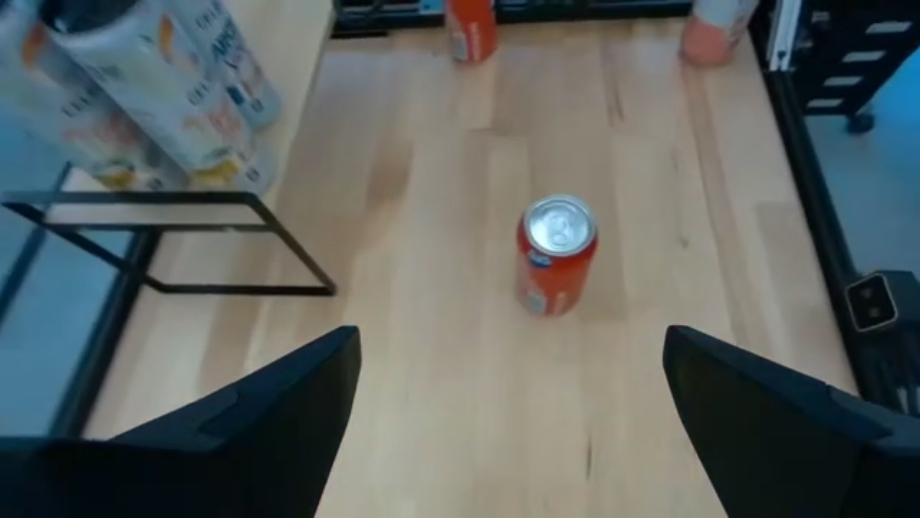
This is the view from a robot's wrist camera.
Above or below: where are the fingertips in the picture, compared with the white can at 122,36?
Below
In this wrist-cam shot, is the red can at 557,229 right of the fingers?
Yep
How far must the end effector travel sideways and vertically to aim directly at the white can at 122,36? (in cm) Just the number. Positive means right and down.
(-18.5, -8.4)
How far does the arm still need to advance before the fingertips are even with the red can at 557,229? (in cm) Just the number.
25.0
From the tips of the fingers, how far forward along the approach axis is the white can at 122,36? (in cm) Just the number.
16.4
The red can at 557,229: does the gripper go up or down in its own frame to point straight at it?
down
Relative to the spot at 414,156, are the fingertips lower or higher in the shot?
Lower
